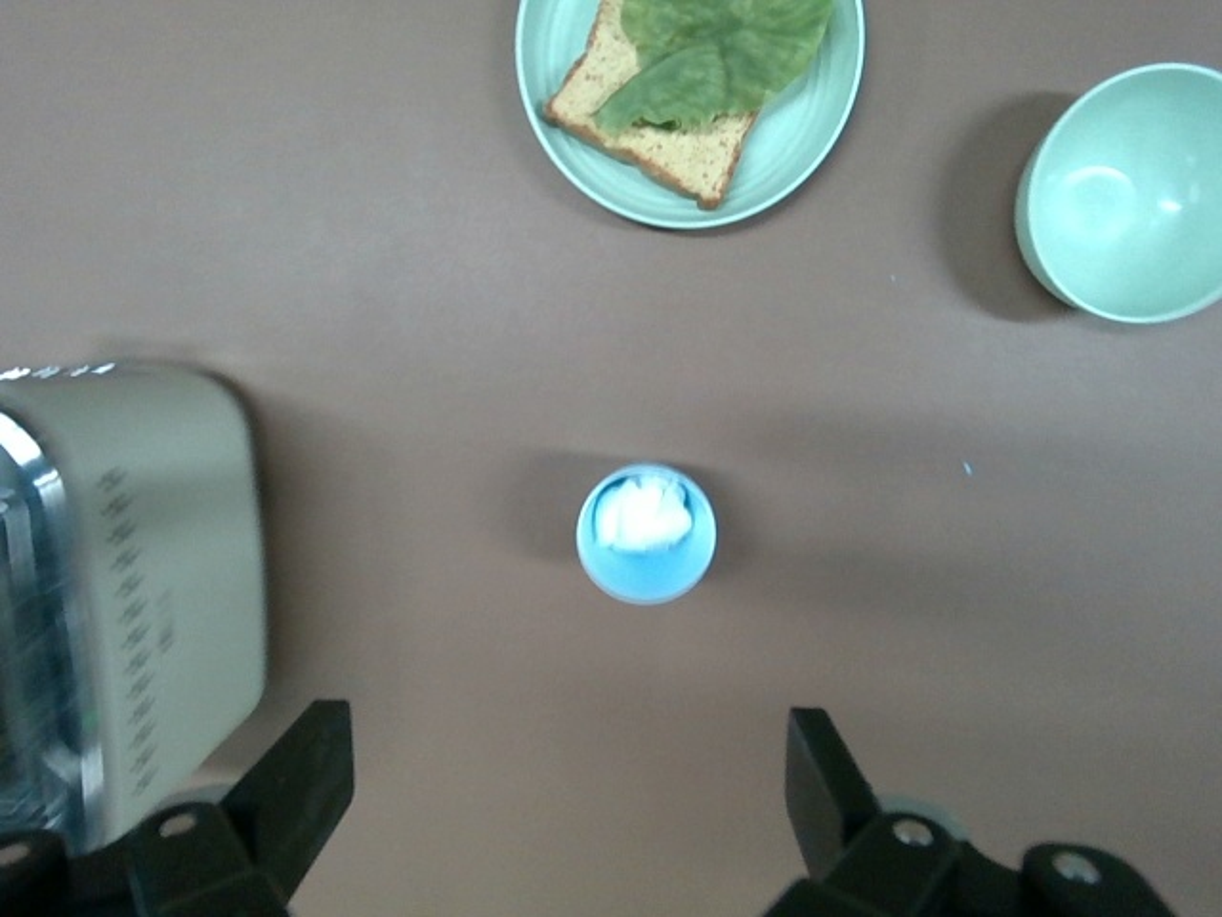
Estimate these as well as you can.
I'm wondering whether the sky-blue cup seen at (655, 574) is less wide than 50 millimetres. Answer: No
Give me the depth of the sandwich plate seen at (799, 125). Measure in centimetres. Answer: 44 centimetres
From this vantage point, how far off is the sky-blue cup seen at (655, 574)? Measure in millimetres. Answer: 452 millimetres
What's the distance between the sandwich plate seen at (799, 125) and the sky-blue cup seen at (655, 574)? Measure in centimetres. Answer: 28 centimetres
